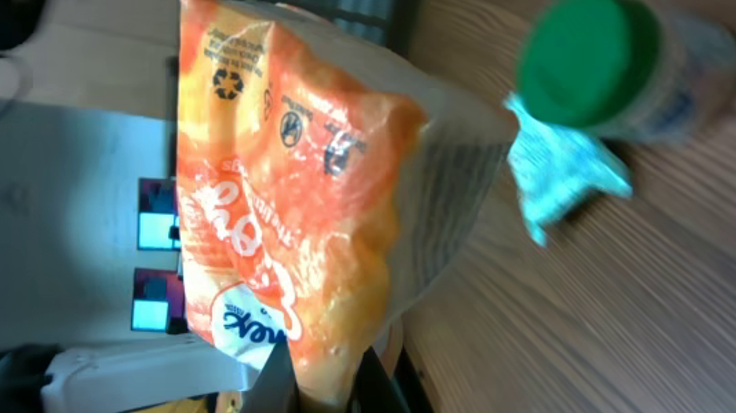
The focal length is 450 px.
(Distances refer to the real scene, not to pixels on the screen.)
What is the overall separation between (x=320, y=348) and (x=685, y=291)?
9.84 inches

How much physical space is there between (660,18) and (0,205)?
4.161 meters

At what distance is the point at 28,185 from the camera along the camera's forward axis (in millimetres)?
3060

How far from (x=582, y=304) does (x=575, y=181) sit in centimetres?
8.7

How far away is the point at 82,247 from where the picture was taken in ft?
10.038

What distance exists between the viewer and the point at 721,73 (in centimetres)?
22.0

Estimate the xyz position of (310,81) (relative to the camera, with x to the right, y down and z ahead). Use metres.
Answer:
(-0.010, -0.021, 0.074)

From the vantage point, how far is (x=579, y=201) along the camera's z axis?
0.315 metres

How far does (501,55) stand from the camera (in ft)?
1.321

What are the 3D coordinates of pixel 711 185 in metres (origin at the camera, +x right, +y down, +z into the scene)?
(0.176, -0.011, 0.240)

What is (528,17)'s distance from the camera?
0.373 metres

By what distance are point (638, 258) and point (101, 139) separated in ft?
10.415

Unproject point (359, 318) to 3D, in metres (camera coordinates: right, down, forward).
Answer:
(-0.002, 0.018, 0.072)

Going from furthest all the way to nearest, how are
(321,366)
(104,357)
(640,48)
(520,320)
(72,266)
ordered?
1. (72,266)
2. (104,357)
3. (520,320)
4. (640,48)
5. (321,366)

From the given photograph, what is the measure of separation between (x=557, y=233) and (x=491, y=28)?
205mm

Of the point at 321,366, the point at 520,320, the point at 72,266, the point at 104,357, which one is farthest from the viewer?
the point at 72,266

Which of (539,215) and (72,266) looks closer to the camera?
(539,215)

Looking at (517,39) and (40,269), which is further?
(40,269)

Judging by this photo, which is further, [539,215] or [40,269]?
[40,269]

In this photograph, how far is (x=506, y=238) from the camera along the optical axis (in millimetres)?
379

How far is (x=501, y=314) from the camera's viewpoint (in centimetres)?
37.7

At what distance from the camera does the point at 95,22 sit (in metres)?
0.759
